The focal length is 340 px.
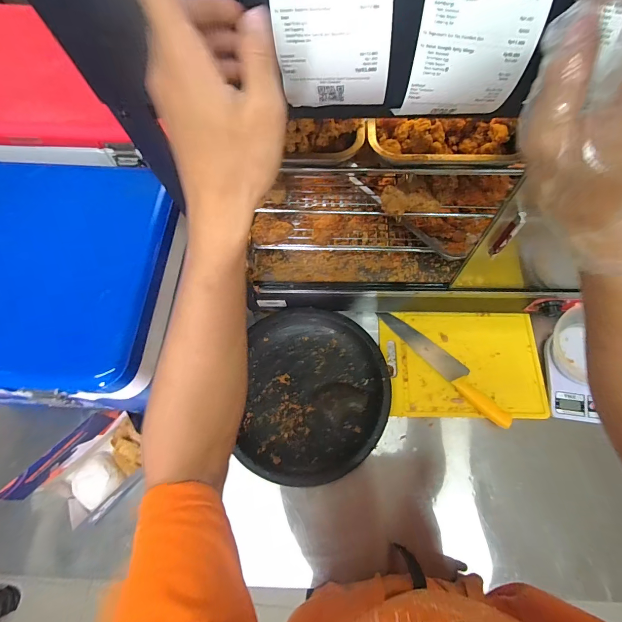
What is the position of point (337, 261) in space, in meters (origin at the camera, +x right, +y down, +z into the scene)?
(0.060, -0.105, 0.708)

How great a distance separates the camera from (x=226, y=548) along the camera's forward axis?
0.860 feet

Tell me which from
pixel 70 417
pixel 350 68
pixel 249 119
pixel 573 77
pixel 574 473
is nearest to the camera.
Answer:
pixel 573 77

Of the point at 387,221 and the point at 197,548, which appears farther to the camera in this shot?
the point at 387,221

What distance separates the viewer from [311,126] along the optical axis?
391 millimetres

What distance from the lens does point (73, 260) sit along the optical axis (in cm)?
78.9

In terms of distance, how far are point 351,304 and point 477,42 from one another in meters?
0.606

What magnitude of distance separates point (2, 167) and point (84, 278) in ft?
0.792

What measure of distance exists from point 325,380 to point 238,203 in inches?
21.97

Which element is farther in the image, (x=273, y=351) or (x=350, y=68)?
(x=273, y=351)

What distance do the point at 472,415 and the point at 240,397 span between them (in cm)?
56.3

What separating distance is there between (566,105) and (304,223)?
2.054 feet

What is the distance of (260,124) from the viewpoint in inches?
7.72

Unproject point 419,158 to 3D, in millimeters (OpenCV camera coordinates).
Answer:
(137, -190, 408)

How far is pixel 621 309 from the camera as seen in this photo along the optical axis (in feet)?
0.683

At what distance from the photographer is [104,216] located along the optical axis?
814 mm

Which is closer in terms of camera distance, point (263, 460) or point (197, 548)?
point (197, 548)

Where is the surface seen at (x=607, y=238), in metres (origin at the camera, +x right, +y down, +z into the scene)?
(0.171, -0.041, 0.180)

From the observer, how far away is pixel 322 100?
26.9 cm

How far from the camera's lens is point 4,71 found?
1.862ft

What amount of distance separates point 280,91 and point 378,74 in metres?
0.091

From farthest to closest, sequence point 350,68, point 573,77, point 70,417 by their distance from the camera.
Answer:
1. point 70,417
2. point 350,68
3. point 573,77

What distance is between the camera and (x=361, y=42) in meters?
0.224
